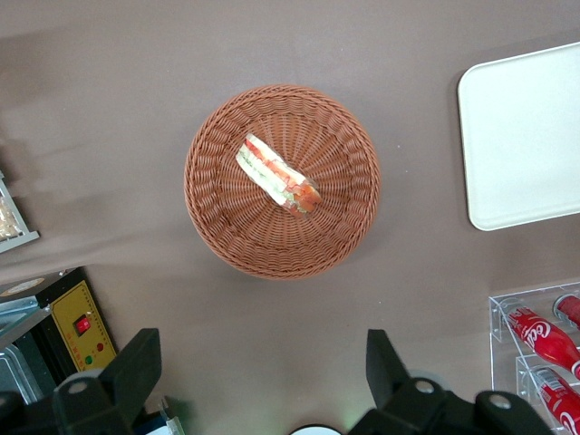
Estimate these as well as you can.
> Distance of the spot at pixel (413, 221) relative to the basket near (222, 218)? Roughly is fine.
Approximately 32 cm.
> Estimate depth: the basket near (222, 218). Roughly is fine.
Approximately 58 cm.
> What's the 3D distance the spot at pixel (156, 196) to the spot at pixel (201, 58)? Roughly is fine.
Approximately 23 cm.
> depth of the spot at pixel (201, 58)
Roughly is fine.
Approximately 53 cm.
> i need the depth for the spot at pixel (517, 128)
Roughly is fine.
Approximately 55 cm.
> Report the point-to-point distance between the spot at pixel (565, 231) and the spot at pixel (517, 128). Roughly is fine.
Approximately 20 cm.
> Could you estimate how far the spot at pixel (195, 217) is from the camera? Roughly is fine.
Approximately 54 cm.
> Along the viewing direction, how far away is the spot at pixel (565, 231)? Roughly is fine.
Approximately 60 cm.
